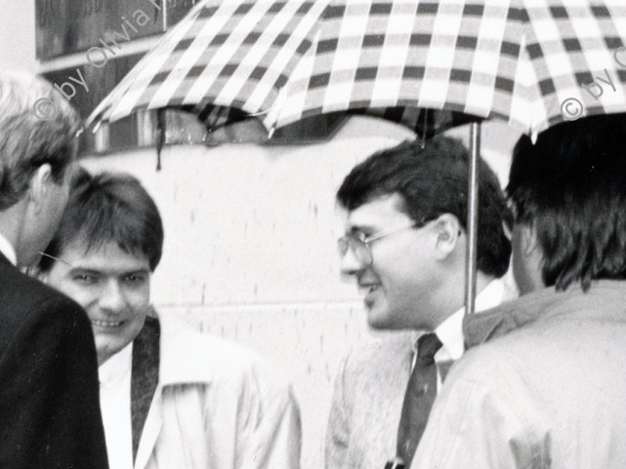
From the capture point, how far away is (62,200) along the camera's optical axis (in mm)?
3771

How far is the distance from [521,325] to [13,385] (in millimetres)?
735

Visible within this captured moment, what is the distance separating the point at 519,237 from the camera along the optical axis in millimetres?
3631

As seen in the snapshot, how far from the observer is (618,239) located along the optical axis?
140 inches

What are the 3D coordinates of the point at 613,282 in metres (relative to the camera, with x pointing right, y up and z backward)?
(0.42, -0.07, -3.56)

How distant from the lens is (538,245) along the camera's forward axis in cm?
359

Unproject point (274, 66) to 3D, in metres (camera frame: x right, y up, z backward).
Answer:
(-0.06, 0.25, -3.79)

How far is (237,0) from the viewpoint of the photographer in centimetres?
404

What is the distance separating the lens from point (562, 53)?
11.7ft

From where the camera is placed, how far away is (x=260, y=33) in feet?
12.8

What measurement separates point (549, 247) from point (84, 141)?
9.44ft

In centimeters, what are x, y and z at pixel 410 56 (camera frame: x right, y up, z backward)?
(14, 25, -358)

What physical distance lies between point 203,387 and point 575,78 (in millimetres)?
1371

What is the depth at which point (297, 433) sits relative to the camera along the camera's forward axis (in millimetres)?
4750

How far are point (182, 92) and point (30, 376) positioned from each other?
72 centimetres

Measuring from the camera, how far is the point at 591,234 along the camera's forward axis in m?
3.56
